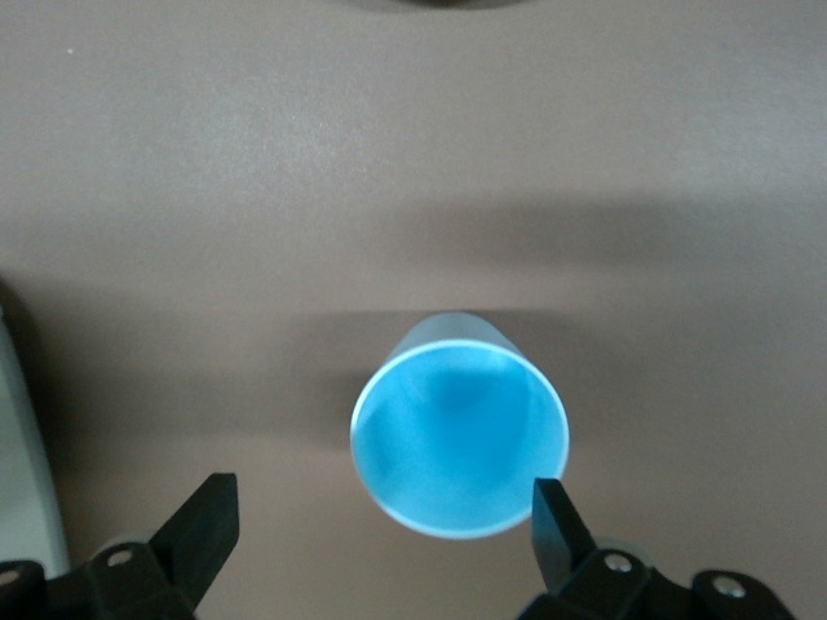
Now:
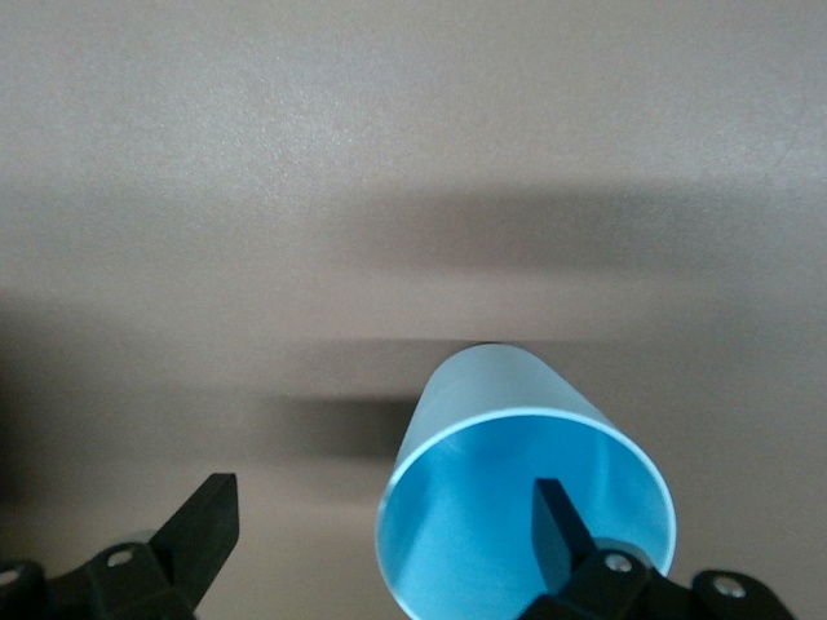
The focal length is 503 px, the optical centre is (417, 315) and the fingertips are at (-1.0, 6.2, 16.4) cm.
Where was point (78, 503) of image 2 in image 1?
[113, 469]
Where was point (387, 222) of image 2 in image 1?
[365, 218]
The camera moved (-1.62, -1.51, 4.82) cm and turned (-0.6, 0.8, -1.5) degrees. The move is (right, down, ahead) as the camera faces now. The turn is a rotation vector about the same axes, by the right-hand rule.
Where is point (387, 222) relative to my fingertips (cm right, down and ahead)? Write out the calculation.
Match in image 1: (365, 218)
Lens distortion: small
Corrected for the turn = (365, 218) rotated by (0.6, -0.8, 1.5) degrees = (360, 211)
Disparity in x = 360 - 387 = -27 px
Pixels from centre = 360 - 417 = -57 px
Depth = (focal length * move right - pixels from centre * move ahead) / disparity = (503 * (-1.62) - (-57) * 4.82) / (-27) = (-814.86 - (-274.74)) / (-27) = -540.12 / (-27) = 20.0 cm
Right of the camera = (x - centre x) * depth / focal length = (387 - 417) * 20.0 / 503 = -1.2 cm
Down from the camera = (y - centre y) * depth / focal length = (222 - 315) * 20.0 / 503 = -3.7 cm
Offset = (right, down, depth) - fingertips = (-1.2, -3.7, 20.0) - (-1.0, 6.2, 16.4) = (-0.2, -9.9, 3.6) cm
Between the fingers? no
